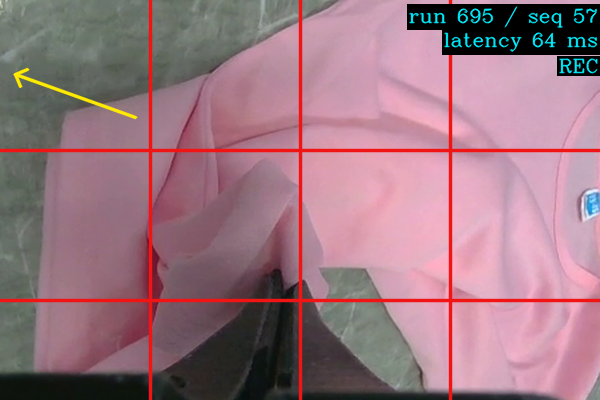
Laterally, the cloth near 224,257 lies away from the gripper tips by 19mm left.
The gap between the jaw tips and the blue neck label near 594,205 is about 394mm.
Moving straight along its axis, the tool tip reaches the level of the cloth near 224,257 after 9mm.
